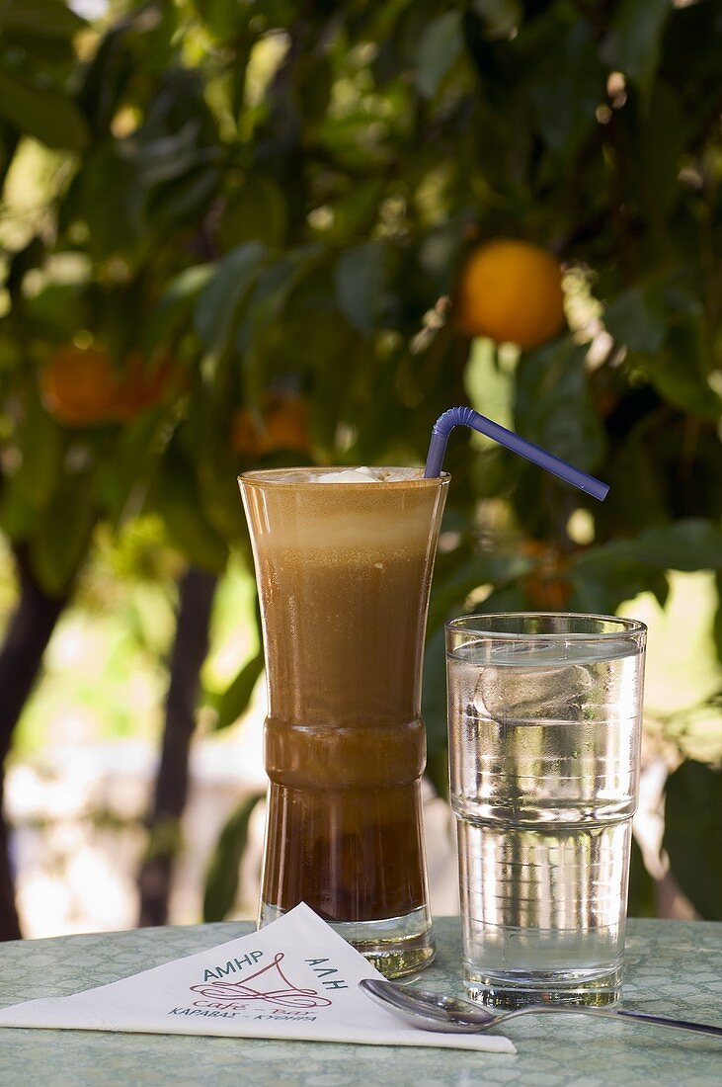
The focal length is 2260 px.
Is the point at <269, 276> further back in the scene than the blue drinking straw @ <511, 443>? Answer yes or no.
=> Yes.
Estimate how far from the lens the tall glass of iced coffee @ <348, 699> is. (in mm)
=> 814 mm.
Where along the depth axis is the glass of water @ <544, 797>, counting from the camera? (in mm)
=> 771 mm.
